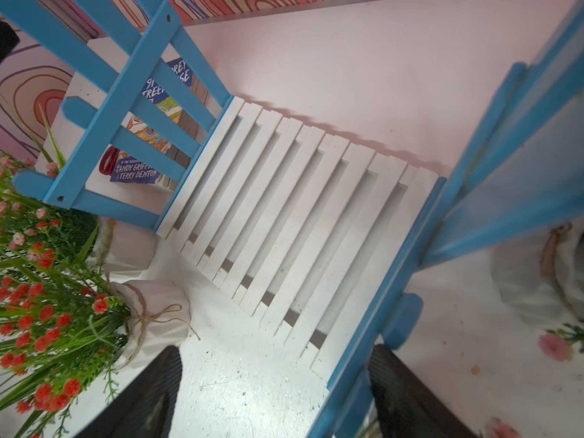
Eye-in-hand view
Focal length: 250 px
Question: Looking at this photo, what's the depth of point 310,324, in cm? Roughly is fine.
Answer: 25

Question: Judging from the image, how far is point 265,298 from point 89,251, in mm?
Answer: 191

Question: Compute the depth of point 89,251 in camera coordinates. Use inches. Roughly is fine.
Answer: 10

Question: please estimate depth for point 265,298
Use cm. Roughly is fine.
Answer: 27

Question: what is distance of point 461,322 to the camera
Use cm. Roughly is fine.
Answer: 23

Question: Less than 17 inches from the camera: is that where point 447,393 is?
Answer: yes

